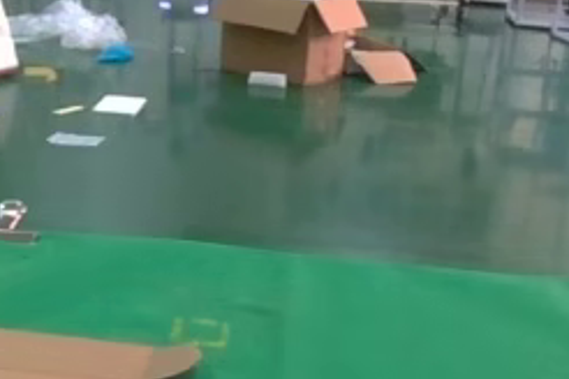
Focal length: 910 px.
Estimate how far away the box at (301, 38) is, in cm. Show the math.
True size ≈ 55.1 cm
Edge pixels: (222, 31), (345, 42)
Size in pixels = √((345 − 222)² + (42 − 31)²) = 123 px
Depth = focal length × true size ÷ size in pixels = 910 × 55.1 ÷ 123 = 407.7 cm
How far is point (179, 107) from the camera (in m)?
3.610
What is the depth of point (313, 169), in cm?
310.0
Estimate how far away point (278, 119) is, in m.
3.581
